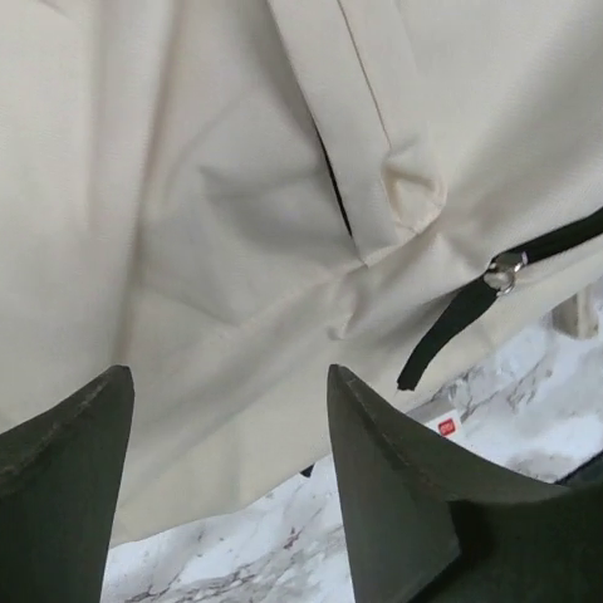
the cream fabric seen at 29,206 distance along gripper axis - 4 cm
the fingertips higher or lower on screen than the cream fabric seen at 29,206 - lower
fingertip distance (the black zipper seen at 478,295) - 9 cm
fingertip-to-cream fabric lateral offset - 6 cm to the left
